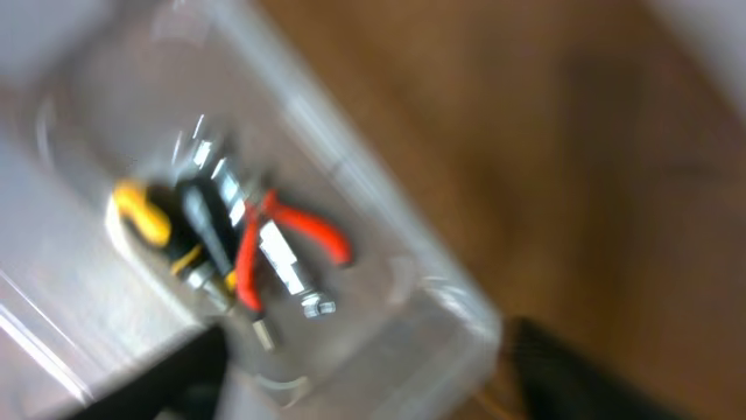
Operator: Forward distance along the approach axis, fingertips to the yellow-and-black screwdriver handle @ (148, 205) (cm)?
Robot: 16.7
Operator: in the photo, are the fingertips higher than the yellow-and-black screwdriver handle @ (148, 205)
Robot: no
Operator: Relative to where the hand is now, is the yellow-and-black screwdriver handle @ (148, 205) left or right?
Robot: left
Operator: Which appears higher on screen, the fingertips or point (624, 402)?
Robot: the fingertips
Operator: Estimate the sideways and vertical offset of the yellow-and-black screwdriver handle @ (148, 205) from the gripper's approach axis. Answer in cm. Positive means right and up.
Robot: (-15.6, -3.6)
